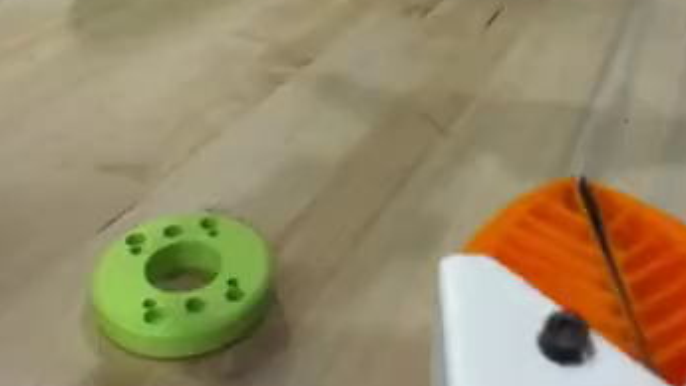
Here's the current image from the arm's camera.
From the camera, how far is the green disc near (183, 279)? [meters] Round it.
0.39 m from the camera.
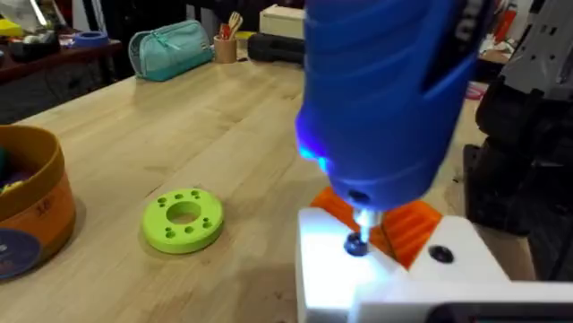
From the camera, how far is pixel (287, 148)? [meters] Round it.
0.53 m from the camera.
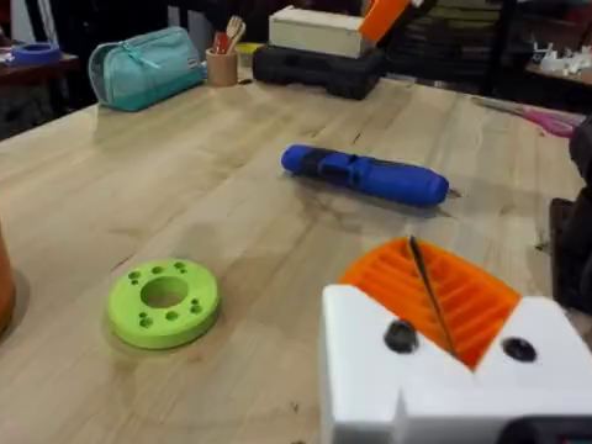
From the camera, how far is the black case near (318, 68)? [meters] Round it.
0.85 m from the camera.
